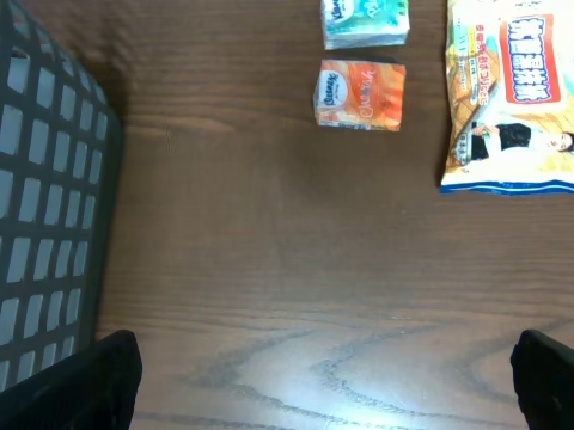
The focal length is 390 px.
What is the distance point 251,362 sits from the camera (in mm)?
335

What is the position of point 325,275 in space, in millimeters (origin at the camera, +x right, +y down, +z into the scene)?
(34, 52, 334)

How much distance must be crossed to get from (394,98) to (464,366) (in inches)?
9.07

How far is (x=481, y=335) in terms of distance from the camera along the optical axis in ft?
1.018

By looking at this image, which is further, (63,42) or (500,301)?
(63,42)

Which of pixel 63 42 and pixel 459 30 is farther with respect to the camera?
pixel 63 42

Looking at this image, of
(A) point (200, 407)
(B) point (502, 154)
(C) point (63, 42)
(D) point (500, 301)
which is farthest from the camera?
(C) point (63, 42)

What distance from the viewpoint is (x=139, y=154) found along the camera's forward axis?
0.371 meters

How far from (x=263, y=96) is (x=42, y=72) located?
0.172 metres

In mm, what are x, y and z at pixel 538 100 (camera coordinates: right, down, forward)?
(199, -90, 288)

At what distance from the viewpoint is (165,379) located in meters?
0.343

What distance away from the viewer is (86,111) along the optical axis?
0.296 m

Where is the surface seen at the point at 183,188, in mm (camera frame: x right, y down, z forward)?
(-92, -24, 361)

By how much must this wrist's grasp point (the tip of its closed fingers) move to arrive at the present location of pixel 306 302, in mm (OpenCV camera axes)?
(10, 42, 239)

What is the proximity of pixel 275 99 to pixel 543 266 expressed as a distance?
27.7cm

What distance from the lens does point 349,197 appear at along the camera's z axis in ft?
1.112

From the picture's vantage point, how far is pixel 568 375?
2.67 inches

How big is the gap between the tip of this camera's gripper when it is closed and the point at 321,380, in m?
0.254

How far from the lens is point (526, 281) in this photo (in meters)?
0.310

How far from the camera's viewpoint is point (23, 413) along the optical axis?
0.219ft

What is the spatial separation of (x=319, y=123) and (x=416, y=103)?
0.091m

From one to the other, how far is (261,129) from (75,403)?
302mm

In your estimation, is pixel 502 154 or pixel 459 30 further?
pixel 459 30

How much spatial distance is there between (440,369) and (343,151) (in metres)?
0.204

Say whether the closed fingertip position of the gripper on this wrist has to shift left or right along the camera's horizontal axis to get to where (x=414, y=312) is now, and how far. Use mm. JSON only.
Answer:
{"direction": "right", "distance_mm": 100}

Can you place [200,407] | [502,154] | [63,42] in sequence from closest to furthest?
[502,154] < [200,407] < [63,42]

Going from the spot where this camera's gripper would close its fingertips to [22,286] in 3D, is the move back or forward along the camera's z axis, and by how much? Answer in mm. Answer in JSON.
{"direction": "forward", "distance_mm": 149}
